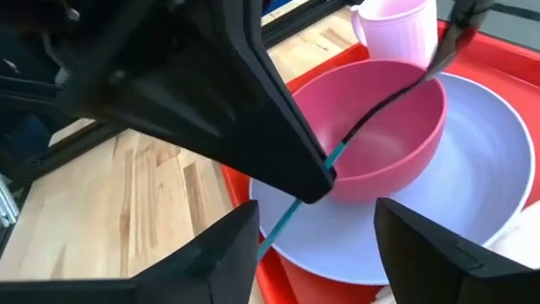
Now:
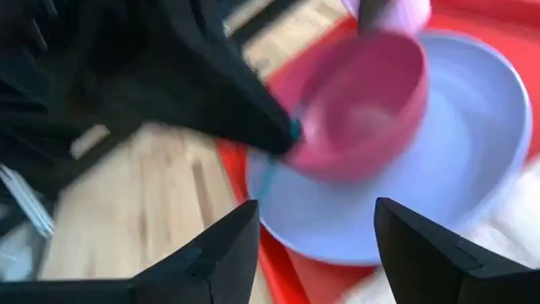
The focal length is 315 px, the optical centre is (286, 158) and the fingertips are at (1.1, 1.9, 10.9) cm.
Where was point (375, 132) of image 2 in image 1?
[382, 159]
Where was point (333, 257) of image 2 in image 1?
[336, 273]
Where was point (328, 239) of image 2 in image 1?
[332, 256]
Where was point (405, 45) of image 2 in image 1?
[428, 84]
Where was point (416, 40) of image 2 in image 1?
[439, 82]
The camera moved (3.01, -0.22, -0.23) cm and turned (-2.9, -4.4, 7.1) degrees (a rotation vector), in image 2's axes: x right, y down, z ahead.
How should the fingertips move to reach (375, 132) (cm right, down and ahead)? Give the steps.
Same point in image 1: (382, 159)
Lens distortion: small
Without the rotation = (382, 159) rotated by (2.9, 4.4, -7.1) degrees = (408, 129)
Parallax in x = 408 - 375 = 33 px
Pixels from centre = 408 - 286 = 122 px
Depth = (focal length * move right - pixels from centre * move ahead) / parallax = (315 * 3.01 - 122 * (-0.23)) / 33 = (948.15 - (-28.06)) / 33 = 976.21 / 33 = 29.6 cm
Right of the camera = (x - centre x) * depth / focal length = (375 - 286) * 29.6 / 315 = 8.4 cm
Down from the camera = (y - centre y) * depth / focal length = (132 - 158) * 29.6 / 315 = -2.4 cm
Offset = (right, down, depth) - fingertips = (8.4, -2.4, 29.6) - (1.1, 1.9, 10.9) = (7.3, -4.3, 18.7) cm
Would the fingertips close on that exact spot? no
